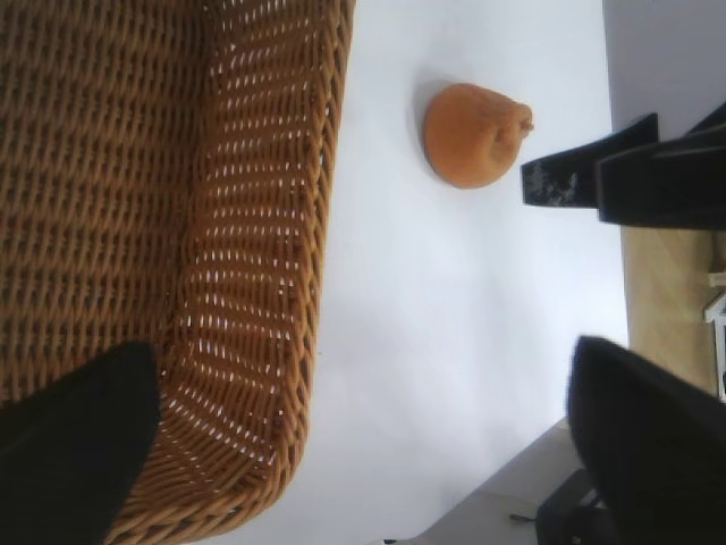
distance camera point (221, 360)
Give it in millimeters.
roughly 290 millimetres
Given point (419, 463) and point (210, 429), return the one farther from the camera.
point (419, 463)
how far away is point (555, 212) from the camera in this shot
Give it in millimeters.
roughly 617 millimetres
